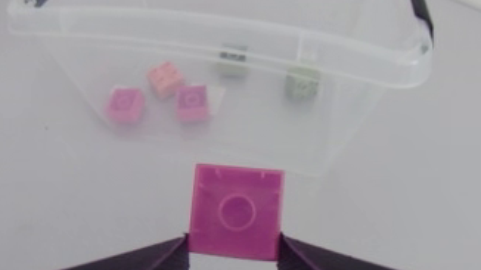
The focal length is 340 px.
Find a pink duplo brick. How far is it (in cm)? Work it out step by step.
Location: (235, 210)
Edges: (231, 256), (240, 167)
Apparent span = sqrt((240 - 231)^2 + (256 - 167)^2) = 89 px
Physical span: about 3.0 cm
Distance = focal length * physical span / apparent span = 340 * 3.0 / 89 = 11.5 cm
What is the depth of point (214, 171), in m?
0.11
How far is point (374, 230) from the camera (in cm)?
28.1
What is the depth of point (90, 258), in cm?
27.2
